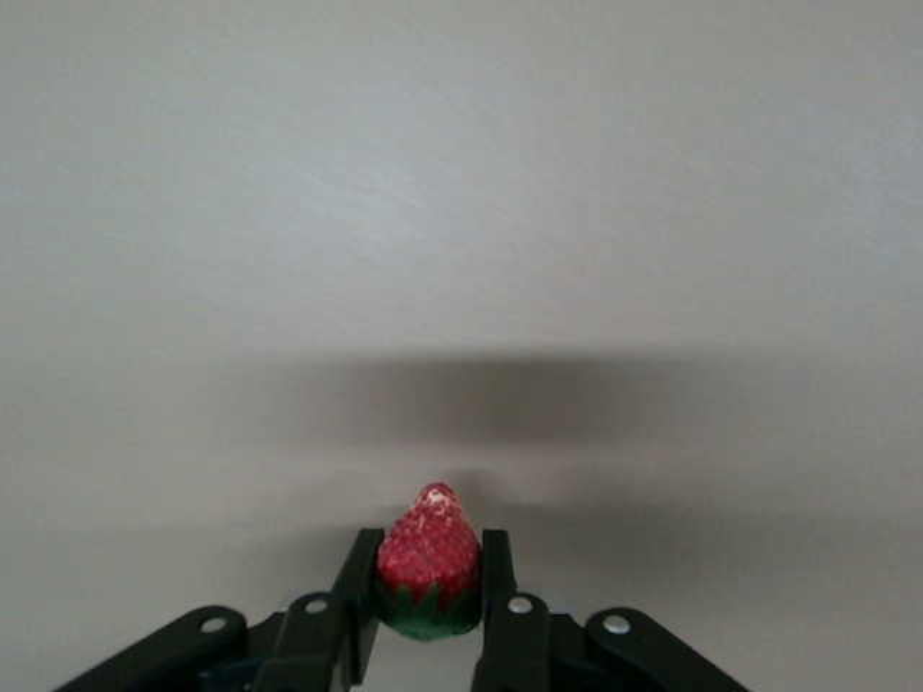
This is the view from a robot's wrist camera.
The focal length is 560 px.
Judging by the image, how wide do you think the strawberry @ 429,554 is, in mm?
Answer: 27
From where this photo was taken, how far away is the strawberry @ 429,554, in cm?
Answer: 13.8
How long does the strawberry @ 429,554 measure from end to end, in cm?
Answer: 3.8
